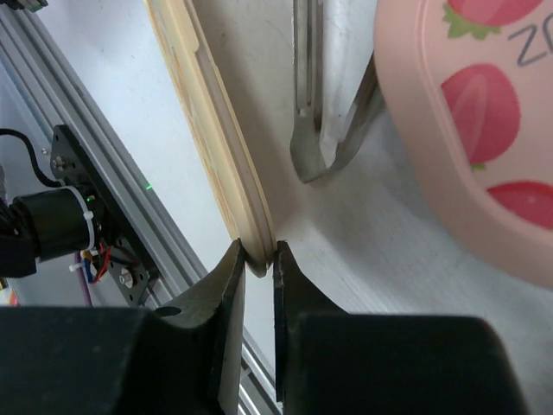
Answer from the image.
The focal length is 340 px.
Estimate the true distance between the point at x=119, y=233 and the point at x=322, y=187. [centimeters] About 22.2 centimeters apart.
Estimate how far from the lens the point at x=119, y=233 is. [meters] Around 0.311 meters.
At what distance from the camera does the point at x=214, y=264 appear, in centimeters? The depth is 24.0 centimeters.
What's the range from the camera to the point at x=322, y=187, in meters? 0.168 meters or so.
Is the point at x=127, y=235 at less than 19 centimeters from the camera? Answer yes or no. No
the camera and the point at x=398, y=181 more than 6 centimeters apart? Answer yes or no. Yes
